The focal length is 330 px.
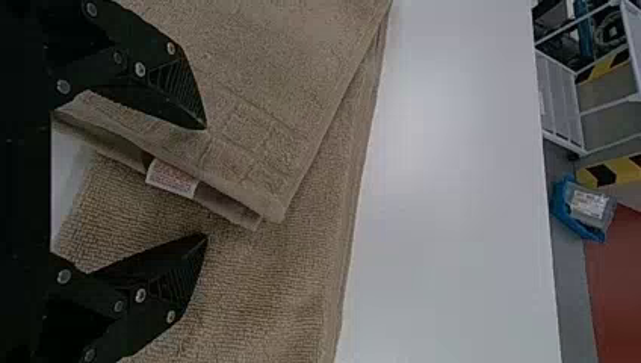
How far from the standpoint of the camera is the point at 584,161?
1.793 m

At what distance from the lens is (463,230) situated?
0.936ft

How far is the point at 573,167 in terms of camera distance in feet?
6.009

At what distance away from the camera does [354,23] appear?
0.277 metres

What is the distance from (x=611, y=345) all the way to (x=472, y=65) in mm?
1953

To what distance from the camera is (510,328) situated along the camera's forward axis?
277 millimetres

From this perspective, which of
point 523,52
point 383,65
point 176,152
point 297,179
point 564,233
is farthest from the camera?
point 564,233

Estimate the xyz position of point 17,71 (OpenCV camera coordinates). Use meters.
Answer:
(-0.086, -0.030, 0.092)

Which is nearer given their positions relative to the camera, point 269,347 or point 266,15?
point 269,347

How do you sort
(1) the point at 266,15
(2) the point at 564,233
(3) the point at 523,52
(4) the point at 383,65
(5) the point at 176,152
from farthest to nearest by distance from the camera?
(2) the point at 564,233
(3) the point at 523,52
(4) the point at 383,65
(1) the point at 266,15
(5) the point at 176,152

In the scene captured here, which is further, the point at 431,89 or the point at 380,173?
the point at 431,89

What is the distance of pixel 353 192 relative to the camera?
24.3 cm

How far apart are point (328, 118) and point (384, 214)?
85mm

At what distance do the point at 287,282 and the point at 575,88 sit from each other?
236.1 centimetres

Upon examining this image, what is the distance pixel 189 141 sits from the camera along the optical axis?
0.194 metres

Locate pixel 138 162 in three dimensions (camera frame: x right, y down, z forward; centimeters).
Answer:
(-10.6, -1.0, 18.4)

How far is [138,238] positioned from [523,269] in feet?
1.041

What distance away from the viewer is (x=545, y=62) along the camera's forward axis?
1.861m

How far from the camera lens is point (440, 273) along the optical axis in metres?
0.264

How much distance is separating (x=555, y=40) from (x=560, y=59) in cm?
16.1

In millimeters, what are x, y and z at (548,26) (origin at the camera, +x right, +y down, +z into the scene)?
(1449, -1000, 2116)

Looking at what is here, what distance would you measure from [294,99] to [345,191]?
75 millimetres

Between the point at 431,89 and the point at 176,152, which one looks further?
the point at 431,89
